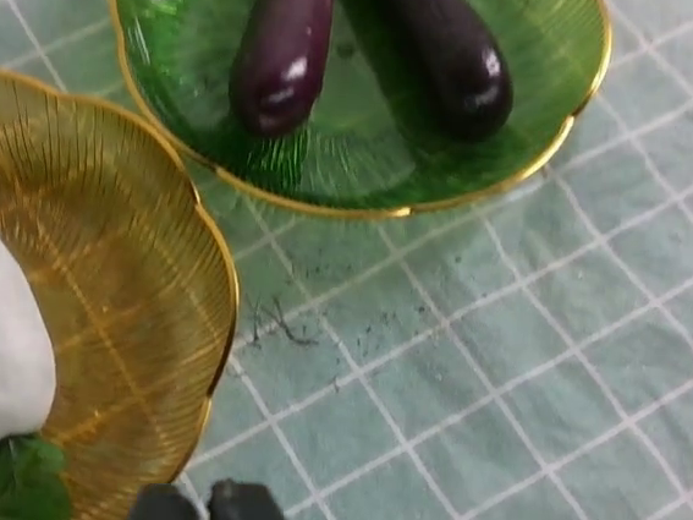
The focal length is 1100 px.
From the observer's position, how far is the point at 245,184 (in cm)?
51.0

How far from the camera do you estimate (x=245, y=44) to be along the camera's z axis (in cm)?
54.9

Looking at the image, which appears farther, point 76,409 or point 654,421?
point 654,421

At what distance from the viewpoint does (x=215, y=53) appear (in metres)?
0.584

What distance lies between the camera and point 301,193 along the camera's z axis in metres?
0.547

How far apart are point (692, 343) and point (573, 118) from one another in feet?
0.390

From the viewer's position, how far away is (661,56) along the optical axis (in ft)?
2.039

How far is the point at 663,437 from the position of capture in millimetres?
523

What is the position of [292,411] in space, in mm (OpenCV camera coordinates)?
(-24, 69, 505)

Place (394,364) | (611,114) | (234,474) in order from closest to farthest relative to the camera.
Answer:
(234,474)
(394,364)
(611,114)

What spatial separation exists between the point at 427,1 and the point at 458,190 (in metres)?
0.098

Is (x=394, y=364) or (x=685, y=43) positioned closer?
(x=394, y=364)

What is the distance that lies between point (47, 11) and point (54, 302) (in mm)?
176

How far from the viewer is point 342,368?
0.518m

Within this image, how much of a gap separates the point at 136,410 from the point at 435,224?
17.4cm

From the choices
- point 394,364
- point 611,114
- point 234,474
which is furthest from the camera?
point 611,114

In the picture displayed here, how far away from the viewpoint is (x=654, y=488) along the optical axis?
0.511m

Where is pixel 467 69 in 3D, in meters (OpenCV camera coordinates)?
(0.057, -0.092, 0.552)

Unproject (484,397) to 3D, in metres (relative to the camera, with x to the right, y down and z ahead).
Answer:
(0.062, 0.063, 0.519)

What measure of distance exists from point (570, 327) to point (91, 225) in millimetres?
234

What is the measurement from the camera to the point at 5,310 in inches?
17.90

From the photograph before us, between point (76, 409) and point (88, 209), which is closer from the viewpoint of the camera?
point (76, 409)

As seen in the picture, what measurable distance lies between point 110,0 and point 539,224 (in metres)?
0.240
